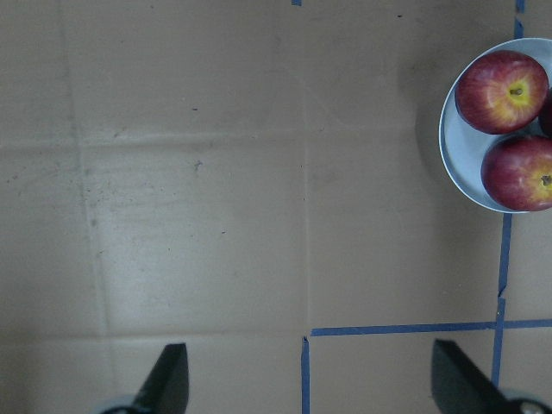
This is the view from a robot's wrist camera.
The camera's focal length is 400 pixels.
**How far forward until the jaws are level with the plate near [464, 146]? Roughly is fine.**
About 289 millimetres.

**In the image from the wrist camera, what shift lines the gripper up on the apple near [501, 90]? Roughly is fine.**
192 millimetres right and 140 millimetres up.

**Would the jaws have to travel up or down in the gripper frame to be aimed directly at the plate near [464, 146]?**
Shift up.

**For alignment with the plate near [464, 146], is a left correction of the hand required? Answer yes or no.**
no

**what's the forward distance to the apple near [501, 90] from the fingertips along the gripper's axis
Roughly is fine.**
Around 223 millimetres to go.

